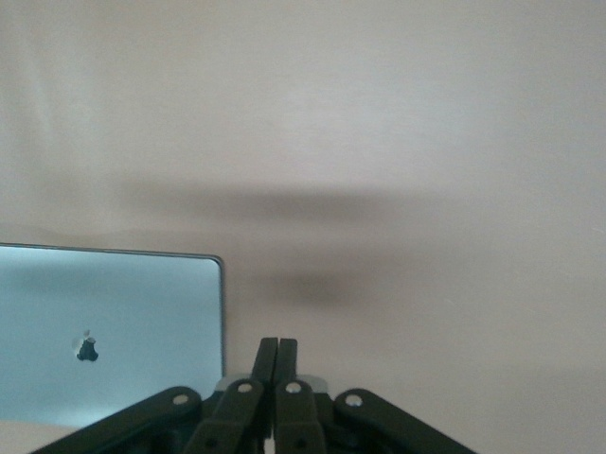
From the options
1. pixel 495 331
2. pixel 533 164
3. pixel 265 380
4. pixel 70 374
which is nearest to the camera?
pixel 265 380

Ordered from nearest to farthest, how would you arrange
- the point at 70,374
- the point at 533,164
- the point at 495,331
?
the point at 533,164
the point at 495,331
the point at 70,374

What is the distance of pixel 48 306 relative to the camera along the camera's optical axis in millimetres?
387

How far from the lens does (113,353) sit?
0.390 meters

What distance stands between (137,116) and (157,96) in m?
0.028

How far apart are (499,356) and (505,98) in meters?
0.247

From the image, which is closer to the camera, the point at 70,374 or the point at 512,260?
the point at 512,260

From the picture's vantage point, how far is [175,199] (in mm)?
363

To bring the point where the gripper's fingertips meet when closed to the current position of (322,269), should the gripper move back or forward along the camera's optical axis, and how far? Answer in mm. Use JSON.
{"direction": "forward", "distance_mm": 199}

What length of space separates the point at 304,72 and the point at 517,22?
18.5 centimetres

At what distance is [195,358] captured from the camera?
0.383 metres

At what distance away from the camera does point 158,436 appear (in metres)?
0.099

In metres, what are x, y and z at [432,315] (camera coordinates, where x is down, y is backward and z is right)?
(0.086, -0.362, 0.126)

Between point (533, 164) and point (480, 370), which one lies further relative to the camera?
point (480, 370)

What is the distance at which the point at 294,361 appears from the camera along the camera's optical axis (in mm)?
142

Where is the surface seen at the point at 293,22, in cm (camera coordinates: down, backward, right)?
(-18.4, -32.3, -1.1)

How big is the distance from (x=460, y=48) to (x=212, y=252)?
0.971ft

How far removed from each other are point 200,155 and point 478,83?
10.32 inches

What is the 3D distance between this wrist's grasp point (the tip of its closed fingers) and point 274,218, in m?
0.207

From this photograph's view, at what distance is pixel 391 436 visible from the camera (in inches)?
3.69

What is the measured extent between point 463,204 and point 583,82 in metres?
0.141

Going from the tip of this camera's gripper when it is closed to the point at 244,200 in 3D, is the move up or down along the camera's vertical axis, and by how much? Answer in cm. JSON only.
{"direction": "up", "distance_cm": 8.7}

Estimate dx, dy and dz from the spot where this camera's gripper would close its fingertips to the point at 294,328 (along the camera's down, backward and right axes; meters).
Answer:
(0.044, -0.214, 0.000)

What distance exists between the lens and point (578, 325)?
0.351 metres

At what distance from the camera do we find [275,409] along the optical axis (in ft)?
0.359

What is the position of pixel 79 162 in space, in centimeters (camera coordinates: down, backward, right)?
(-6.7, -36.5, -22.7)

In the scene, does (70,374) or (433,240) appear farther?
(70,374)
